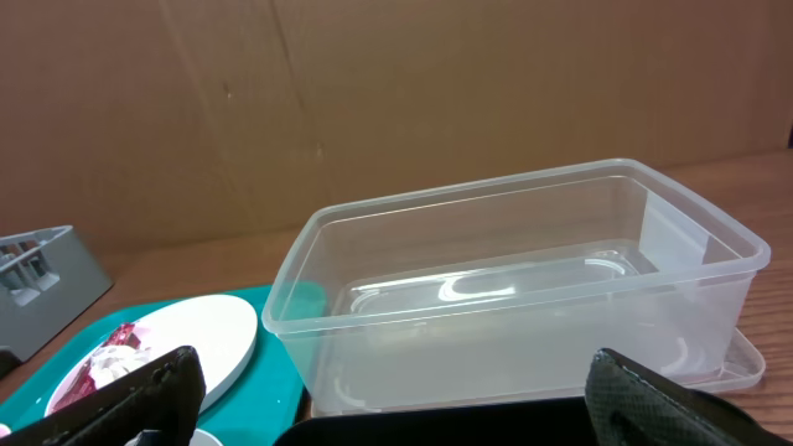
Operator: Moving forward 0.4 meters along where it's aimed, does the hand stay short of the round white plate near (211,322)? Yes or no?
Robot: no
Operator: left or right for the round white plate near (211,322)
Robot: left
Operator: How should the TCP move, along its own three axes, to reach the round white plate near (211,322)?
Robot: 0.201 meters to the left, then 0.212 meters down, then 0.280 meters forward
